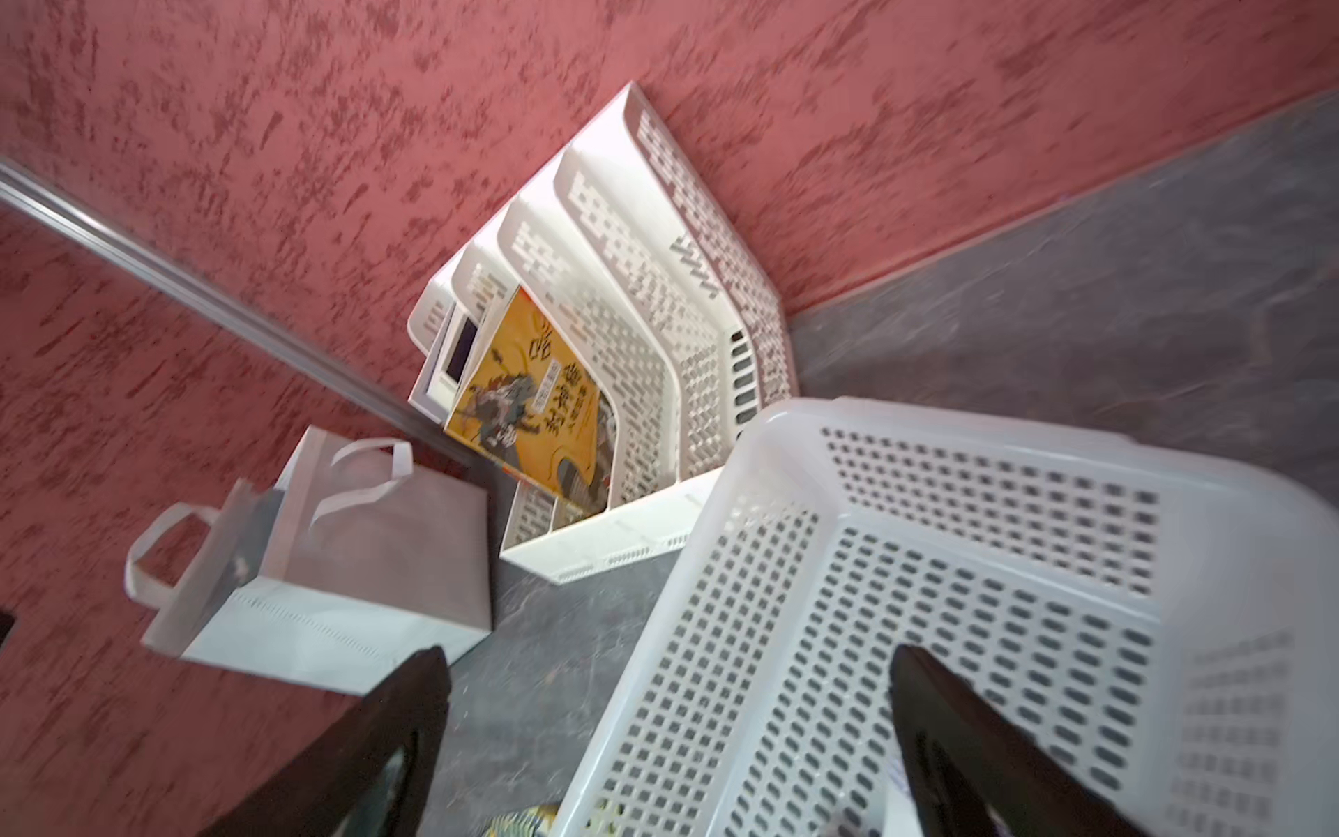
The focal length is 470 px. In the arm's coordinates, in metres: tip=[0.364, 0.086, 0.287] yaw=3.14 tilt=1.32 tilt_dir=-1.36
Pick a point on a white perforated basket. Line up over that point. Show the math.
White perforated basket: pixel (1118, 579)
Spot straight below the gripper: (988, 824)
Gap right in the picture ≈ 0.106 m
Gap up in the picture ≈ 0.088 m
Picture right, in the arm's axes = (cos(yaw), sin(yaw)) = (cos(3.14), sin(3.14)) = (-1.000, 0.002)
Picture up, in the arm's axes = (-sin(yaw), cos(yaw)) = (-0.002, -1.000)
Move = gap right * picture right + gap up * picture up = 0.106 * (-1.000, 0.002) + 0.088 * (-0.002, -1.000) = (-0.106, -0.088) m
New position = tip + move = (0.364, 0.086) + (-0.106, -0.088) = (0.258, -0.002) m
Distance to move = sqrt((-0.106)^2 + (-0.088)^2) = 0.138 m
Lined up before the move (within 0.02 m)? 0.138 >= 0.02, so no
